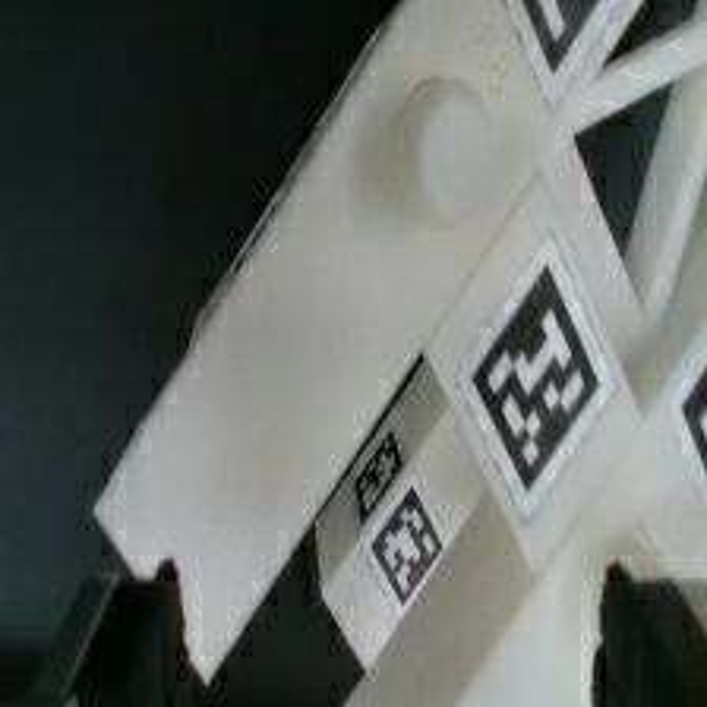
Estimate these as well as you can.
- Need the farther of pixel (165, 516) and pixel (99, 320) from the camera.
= pixel (99, 320)
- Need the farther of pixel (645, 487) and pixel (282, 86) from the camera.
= pixel (282, 86)
